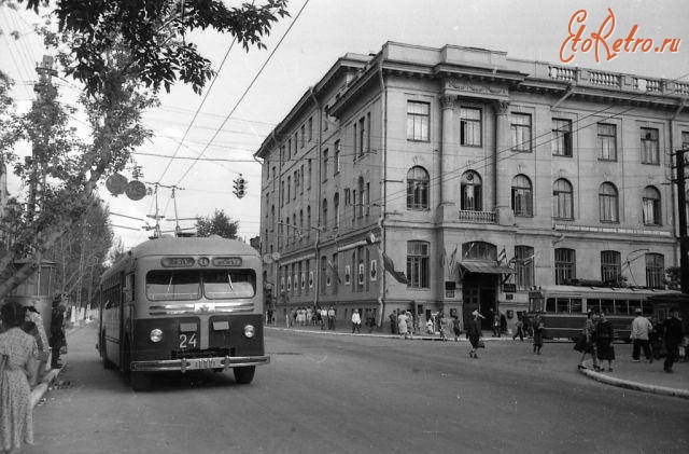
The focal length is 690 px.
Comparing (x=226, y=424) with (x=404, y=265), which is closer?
(x=226, y=424)

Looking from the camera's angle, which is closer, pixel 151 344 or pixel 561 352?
pixel 151 344

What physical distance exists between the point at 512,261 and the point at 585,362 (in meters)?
20.6

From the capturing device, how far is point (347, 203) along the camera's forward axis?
1832 inches

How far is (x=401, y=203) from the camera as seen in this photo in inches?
1590

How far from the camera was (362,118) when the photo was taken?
44250 mm

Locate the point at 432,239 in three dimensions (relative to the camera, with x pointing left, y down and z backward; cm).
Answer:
(-519, 76, -4078)

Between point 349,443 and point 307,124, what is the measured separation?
50181 mm

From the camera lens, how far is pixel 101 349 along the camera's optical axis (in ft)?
63.2

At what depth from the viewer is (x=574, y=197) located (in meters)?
44.6

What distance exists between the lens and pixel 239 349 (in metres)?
13.0

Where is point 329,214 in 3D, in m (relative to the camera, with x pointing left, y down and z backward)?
(1.06, -0.94, -50.25)

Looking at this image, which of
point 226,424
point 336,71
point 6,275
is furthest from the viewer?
point 336,71

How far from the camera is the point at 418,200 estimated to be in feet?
135

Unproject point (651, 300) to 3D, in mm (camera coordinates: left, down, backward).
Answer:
(-11059, 2634, -24828)

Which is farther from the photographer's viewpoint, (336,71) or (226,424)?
(336,71)

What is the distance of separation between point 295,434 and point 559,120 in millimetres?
40210

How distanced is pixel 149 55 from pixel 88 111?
858 cm

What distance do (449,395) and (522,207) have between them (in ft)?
106

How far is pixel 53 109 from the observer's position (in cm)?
1515

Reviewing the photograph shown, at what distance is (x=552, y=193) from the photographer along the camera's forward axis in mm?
43906

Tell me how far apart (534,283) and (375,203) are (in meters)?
10.9

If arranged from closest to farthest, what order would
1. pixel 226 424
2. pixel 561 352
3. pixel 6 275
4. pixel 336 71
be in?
pixel 226 424 → pixel 6 275 → pixel 561 352 → pixel 336 71
